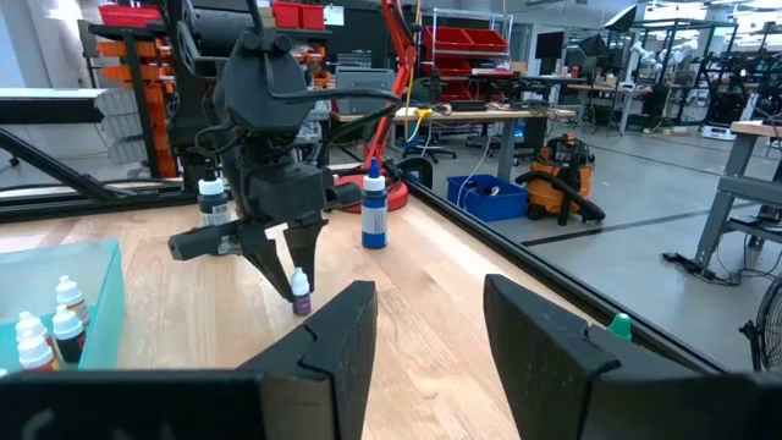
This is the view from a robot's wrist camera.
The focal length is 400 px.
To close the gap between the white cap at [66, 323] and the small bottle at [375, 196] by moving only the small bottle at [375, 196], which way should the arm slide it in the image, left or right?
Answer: Left.
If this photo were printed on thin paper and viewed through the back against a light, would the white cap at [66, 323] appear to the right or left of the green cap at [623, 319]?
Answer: Right.
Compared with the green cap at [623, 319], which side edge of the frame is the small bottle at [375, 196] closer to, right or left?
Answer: Left.
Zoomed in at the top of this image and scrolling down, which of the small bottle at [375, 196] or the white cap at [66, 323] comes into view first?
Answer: The small bottle.
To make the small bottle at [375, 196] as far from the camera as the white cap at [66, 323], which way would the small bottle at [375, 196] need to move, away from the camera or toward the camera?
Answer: Toward the camera.
